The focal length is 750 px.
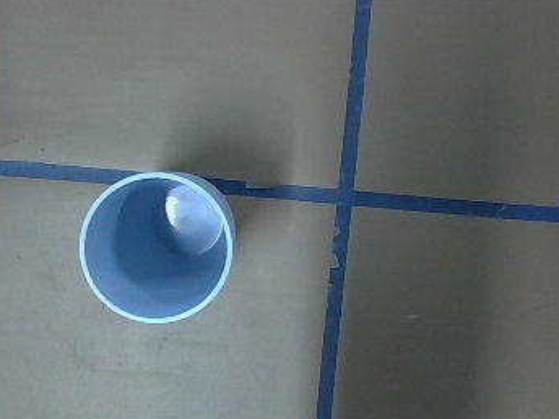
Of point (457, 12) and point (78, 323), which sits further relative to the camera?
point (78, 323)

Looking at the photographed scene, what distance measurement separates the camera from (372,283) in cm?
49.0

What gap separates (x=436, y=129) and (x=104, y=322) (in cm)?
24.9

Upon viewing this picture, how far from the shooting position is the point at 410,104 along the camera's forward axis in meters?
0.475

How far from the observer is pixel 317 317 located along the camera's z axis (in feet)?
1.619

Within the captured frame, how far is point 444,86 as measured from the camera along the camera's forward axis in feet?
1.553

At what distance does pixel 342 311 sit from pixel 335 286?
0.65 inches

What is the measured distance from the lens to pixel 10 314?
49.8 centimetres

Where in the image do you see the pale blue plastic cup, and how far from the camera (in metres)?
[155,249], 0.477 metres

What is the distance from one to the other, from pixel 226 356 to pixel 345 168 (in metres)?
0.146

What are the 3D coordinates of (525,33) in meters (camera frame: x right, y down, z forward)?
(0.154, -0.110, 0.469)

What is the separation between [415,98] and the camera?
0.475m

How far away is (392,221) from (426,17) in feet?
0.429

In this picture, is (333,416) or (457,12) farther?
(333,416)

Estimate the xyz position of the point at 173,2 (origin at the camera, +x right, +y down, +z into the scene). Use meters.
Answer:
(-0.067, -0.131, 0.471)

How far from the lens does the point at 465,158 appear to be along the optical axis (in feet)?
1.570

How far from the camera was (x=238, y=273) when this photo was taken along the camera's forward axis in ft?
1.613
